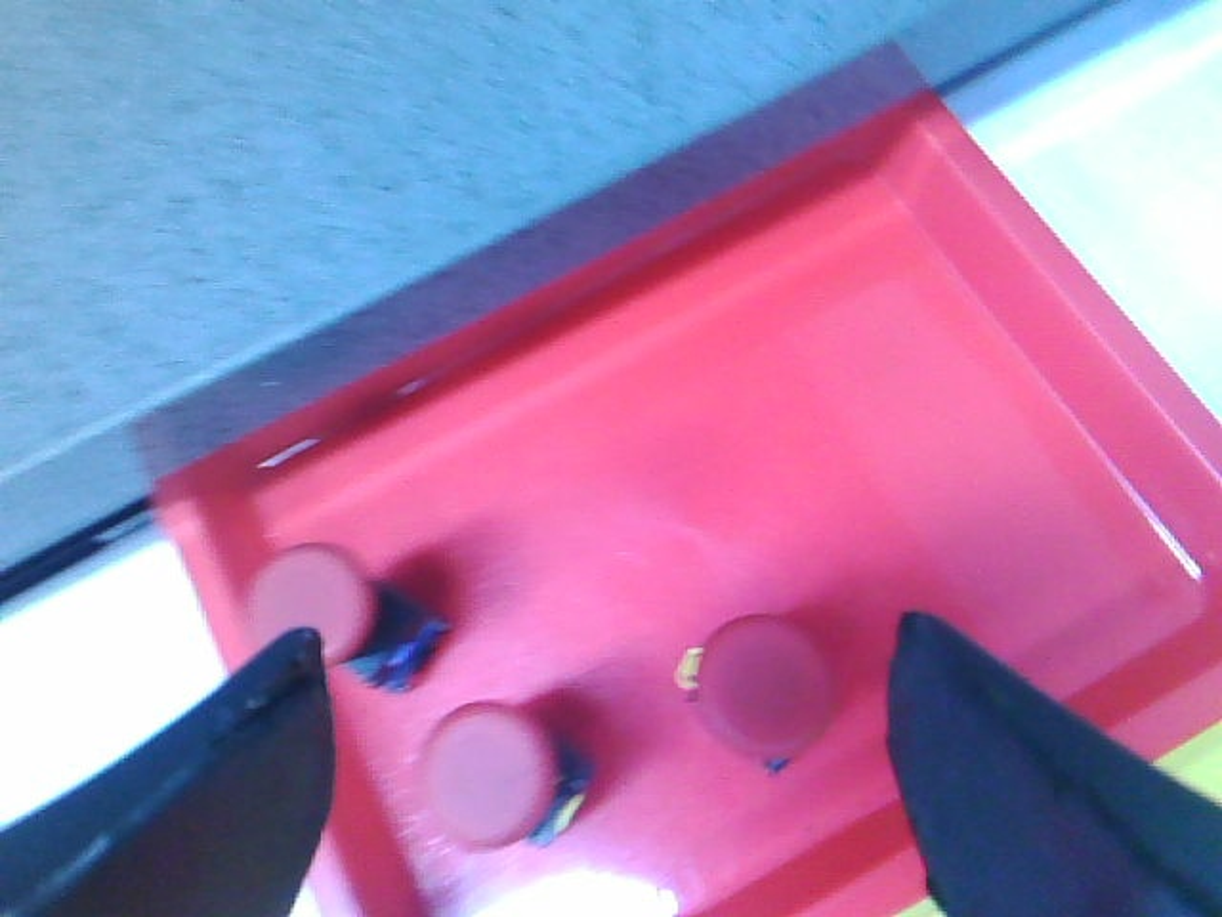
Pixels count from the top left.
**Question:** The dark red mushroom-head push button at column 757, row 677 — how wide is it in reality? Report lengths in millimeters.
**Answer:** 35

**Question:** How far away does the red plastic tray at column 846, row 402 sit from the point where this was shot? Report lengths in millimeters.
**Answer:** 355

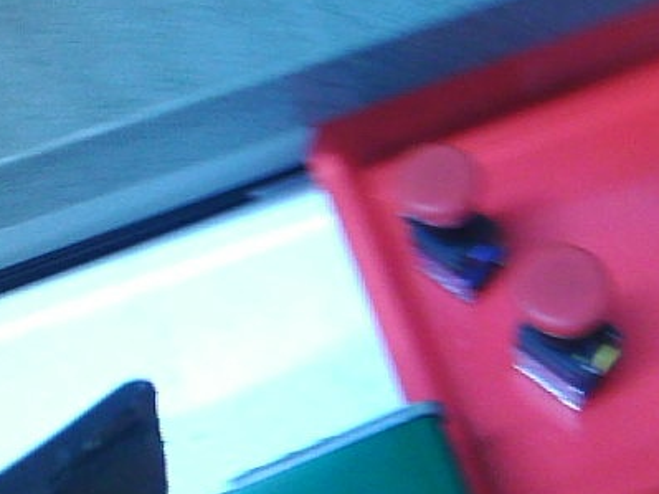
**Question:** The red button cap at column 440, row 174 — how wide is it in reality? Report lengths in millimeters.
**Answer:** 34

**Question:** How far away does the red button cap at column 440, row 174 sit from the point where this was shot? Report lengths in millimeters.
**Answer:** 344

